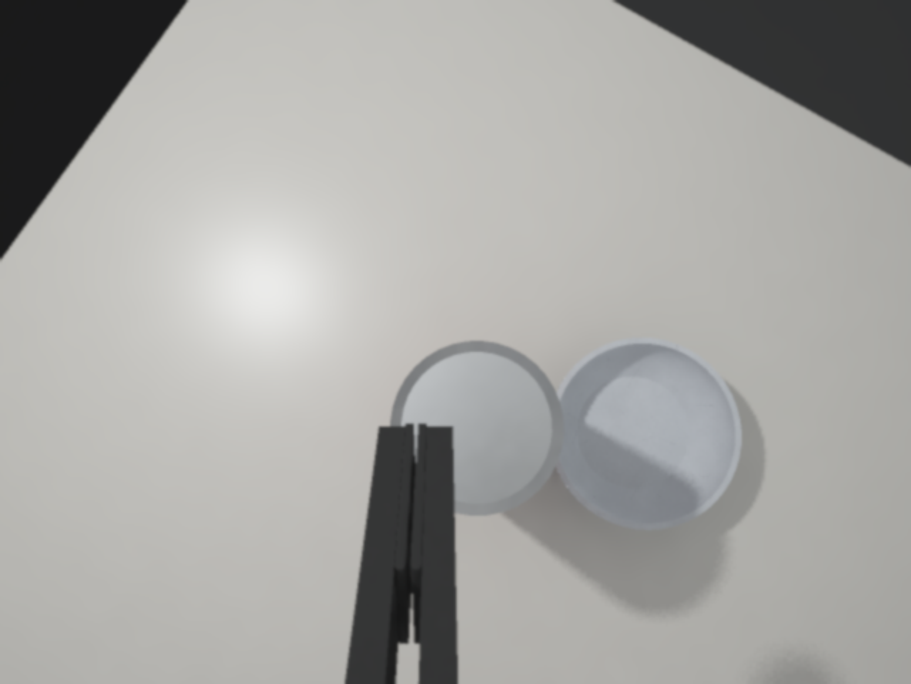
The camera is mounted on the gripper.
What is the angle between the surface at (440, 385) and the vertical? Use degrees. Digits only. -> 90
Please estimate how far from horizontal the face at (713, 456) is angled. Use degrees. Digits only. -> 61
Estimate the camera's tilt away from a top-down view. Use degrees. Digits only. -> 8
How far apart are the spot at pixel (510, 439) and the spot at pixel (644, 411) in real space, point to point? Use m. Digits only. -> 0.15
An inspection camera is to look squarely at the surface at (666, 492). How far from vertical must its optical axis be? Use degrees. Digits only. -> 45
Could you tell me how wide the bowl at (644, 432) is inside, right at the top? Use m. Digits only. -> 0.08
